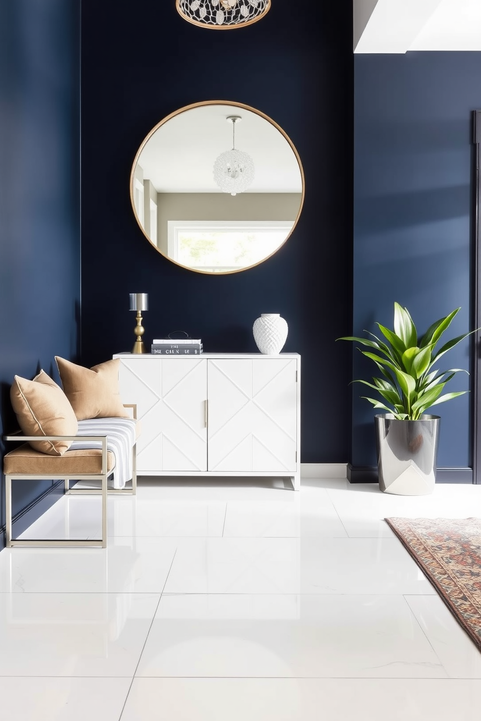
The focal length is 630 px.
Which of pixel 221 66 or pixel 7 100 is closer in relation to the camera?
pixel 7 100

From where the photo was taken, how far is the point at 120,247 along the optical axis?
4.30 m

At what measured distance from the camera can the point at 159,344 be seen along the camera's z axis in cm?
396

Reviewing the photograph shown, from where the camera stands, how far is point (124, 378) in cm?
391

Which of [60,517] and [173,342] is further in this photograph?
[173,342]

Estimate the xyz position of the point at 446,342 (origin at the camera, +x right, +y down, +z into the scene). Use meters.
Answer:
(1.28, -0.11, 3.93)

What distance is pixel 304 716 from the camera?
5.17ft

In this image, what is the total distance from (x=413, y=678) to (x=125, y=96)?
12.6 feet

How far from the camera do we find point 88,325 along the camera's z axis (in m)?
4.34

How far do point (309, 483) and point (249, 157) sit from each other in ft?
7.17

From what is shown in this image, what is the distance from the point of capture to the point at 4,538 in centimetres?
282

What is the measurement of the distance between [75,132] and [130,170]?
42 cm

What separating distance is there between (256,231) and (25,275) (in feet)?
5.36

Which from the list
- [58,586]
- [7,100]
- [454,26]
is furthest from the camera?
[454,26]

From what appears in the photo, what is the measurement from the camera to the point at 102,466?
2.84 metres

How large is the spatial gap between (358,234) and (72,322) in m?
1.94

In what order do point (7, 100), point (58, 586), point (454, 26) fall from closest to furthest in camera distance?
point (58, 586) → point (7, 100) → point (454, 26)

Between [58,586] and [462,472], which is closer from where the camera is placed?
[58,586]

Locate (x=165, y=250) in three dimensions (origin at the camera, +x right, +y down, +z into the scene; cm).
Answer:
(-50, -74, 425)

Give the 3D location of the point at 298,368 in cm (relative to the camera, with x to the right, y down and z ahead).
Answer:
(36, 5, 388)

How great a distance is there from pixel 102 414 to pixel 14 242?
107 cm

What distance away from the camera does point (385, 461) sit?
12.6ft

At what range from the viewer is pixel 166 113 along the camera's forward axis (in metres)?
4.23
